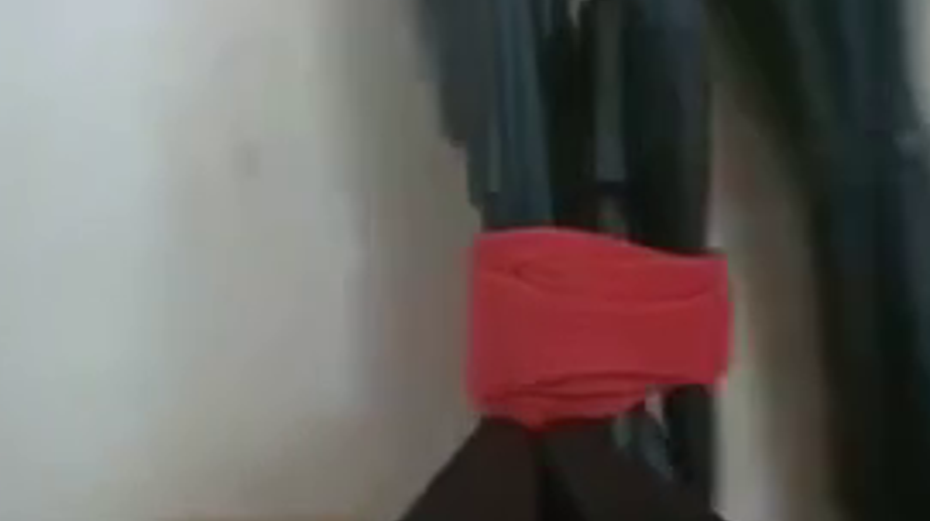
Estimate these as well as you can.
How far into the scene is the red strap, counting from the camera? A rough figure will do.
10 cm
